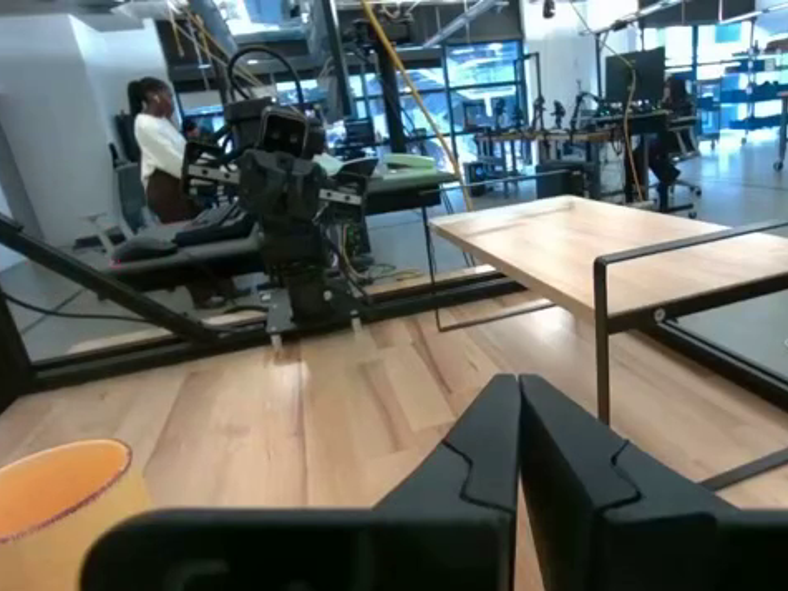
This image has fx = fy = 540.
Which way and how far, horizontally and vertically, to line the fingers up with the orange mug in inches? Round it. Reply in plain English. The sideways and vertical offset from the gripper's axis to the orange mug is 9 in left and 5 in down.
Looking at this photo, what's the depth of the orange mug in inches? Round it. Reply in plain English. In this image, the depth of the orange mug is roughly 10 in.
